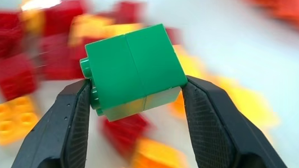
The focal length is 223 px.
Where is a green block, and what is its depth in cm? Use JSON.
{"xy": [132, 69], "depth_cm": 9.6}
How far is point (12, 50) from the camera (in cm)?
20.4
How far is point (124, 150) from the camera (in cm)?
16.8
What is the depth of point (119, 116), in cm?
10.7
